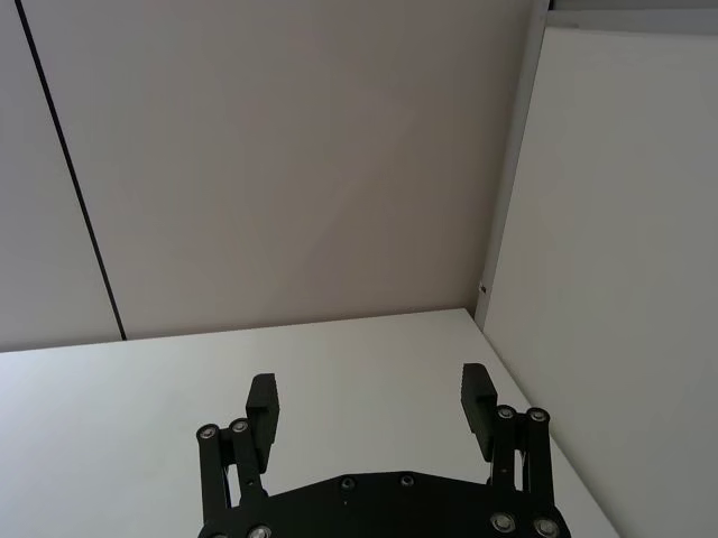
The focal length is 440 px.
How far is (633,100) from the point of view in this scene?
0.985ft

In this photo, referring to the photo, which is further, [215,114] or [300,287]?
[300,287]

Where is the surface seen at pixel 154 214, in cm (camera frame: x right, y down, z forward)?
(-20.7, -5.6, 45.0)

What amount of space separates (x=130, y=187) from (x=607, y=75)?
42.6cm

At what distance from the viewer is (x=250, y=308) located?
53.1 centimetres

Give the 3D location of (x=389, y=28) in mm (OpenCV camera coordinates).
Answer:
(30, -220, 401)

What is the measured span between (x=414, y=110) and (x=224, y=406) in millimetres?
352

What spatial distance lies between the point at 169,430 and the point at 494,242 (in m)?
0.390

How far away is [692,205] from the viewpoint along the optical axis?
0.265 metres

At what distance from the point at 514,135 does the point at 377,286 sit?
0.756 ft

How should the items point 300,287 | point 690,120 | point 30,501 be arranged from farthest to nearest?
point 300,287
point 30,501
point 690,120

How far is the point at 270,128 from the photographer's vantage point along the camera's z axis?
1.404ft

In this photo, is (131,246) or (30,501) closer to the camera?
(30,501)

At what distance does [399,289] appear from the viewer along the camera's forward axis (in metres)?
0.556

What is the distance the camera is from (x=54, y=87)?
14.87 inches

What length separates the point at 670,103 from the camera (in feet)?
0.896

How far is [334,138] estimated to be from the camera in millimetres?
444

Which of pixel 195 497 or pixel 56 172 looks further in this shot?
pixel 56 172

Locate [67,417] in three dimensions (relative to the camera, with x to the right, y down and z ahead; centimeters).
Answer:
(-27.8, 14.3, 42.1)

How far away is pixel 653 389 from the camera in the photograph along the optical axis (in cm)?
30.4

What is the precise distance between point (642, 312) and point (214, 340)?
42.9 cm

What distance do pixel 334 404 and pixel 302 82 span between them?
12.37 inches

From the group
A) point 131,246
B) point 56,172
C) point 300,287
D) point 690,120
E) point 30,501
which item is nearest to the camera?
point 690,120
